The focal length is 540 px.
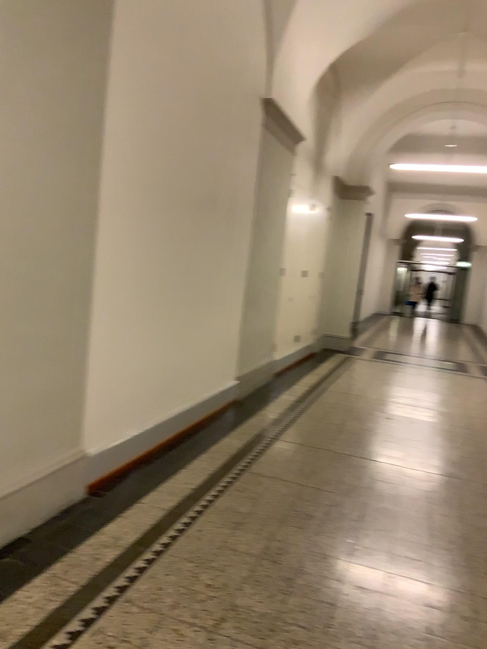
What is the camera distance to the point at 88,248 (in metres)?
2.79

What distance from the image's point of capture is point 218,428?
456cm

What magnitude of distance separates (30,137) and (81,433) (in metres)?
1.55

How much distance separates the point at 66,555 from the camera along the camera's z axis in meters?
2.44

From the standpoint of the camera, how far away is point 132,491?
3152 mm

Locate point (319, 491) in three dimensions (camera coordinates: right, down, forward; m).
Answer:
(0.49, 1.12, 3.46)

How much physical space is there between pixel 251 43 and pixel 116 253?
2557mm

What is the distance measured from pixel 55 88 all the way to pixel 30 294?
0.92m

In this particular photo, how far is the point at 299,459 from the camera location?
4023 millimetres

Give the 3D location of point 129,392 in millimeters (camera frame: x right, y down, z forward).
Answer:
(-715, 477, 3400)

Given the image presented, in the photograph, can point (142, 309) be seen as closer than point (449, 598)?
No

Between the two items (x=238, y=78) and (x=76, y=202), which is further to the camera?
(x=238, y=78)

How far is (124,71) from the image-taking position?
287 cm

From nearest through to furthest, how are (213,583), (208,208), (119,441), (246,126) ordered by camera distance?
(213,583) < (119,441) < (208,208) < (246,126)

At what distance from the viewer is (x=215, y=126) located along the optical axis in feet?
13.3

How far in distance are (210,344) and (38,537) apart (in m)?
2.27

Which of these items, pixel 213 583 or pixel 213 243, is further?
pixel 213 243

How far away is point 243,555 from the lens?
103 inches

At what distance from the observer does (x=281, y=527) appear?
293 centimetres

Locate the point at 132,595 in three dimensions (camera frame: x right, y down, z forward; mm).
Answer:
(-458, 1153, 2229)

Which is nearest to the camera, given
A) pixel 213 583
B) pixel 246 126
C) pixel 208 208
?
pixel 213 583

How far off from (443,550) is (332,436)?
179 centimetres

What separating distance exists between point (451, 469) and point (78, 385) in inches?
114
